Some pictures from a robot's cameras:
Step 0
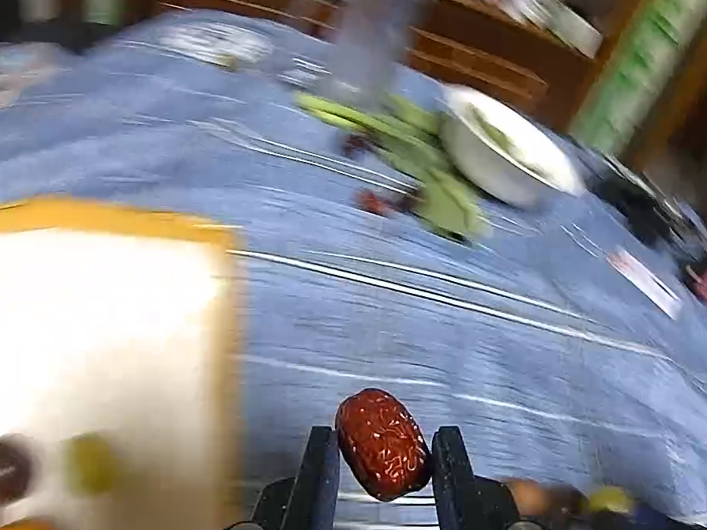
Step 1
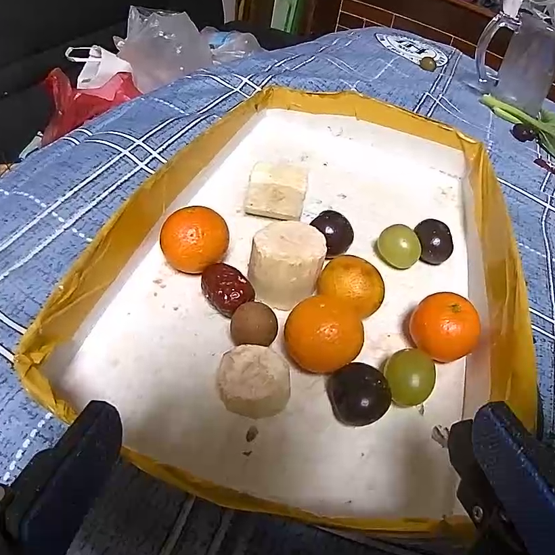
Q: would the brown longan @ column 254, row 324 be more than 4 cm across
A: no
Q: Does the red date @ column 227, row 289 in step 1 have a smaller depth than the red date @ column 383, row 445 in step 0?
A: no
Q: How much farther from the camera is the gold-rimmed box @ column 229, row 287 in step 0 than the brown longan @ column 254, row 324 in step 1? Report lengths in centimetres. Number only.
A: 4.6
